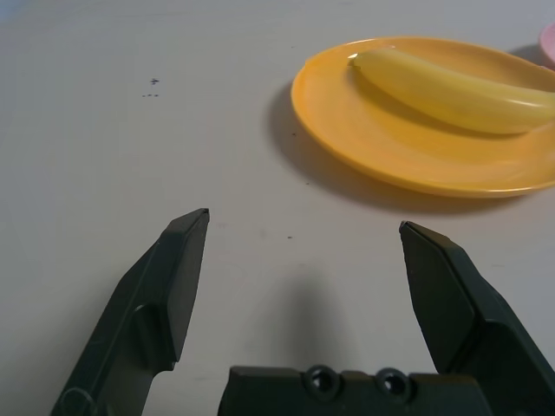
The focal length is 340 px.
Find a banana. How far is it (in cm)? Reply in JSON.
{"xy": [466, 101], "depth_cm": 20.7}
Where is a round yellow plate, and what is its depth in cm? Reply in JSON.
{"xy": [403, 147], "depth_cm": 21.0}
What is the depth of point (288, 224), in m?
0.17
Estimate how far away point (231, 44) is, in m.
0.32
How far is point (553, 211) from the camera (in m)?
0.17
